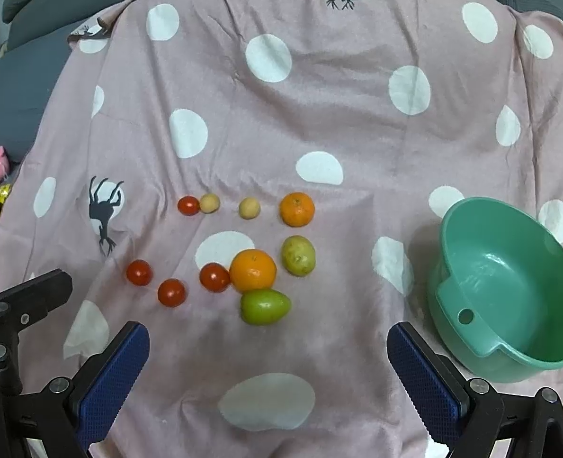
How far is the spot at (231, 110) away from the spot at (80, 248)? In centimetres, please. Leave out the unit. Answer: 28.7
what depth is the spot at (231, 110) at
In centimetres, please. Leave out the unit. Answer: 39.9
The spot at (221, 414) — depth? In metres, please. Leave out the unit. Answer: 0.172
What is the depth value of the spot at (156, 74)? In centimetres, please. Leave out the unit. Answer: 36.8
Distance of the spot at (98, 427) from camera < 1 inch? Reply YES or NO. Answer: NO
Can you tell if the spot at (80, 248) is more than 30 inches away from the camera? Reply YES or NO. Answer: NO
